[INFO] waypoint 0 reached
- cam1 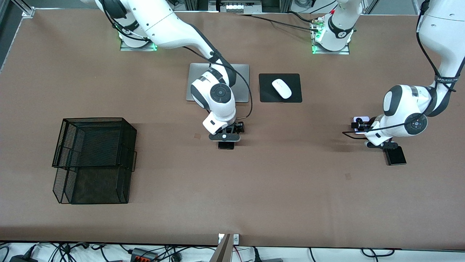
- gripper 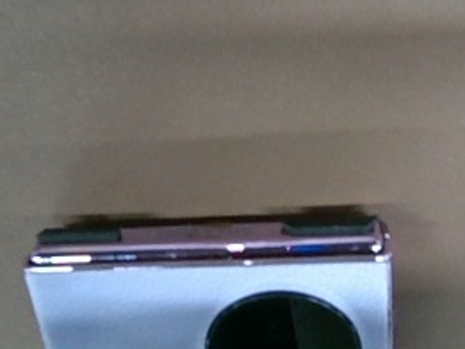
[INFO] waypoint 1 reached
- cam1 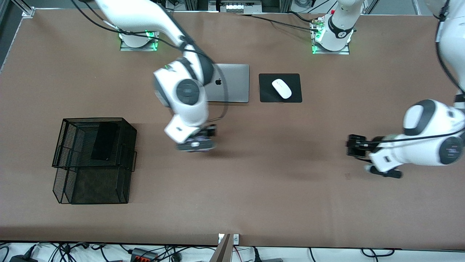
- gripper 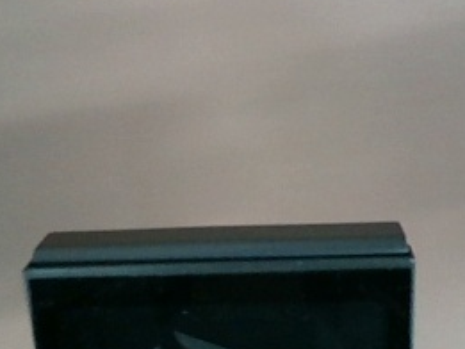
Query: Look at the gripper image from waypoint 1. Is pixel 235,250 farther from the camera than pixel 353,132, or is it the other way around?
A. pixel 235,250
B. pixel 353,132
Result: B
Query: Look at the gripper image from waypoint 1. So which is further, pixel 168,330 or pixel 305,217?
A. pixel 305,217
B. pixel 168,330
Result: A
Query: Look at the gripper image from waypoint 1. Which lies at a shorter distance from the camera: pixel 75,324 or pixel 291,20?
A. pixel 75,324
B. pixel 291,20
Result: A
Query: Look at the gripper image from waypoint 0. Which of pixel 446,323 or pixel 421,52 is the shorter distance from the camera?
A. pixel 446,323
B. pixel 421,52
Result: B
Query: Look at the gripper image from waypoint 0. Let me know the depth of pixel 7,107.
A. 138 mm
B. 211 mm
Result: A
